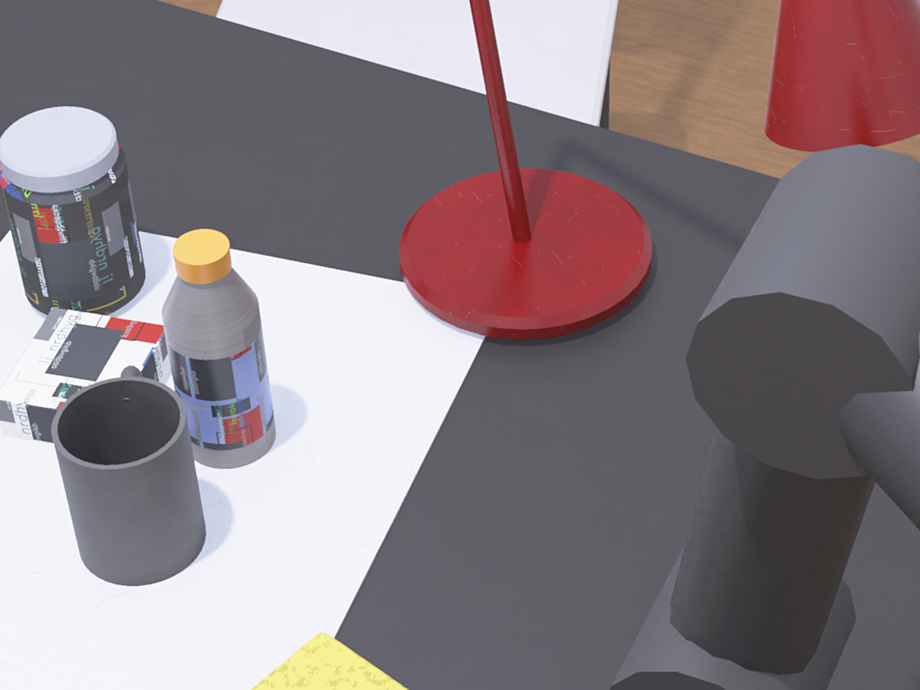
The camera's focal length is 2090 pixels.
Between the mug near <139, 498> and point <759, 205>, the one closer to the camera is the mug near <139, 498>.
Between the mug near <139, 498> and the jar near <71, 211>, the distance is 9 in.
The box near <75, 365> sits 47 in from the camera.
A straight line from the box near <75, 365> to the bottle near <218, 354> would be 5 in long.
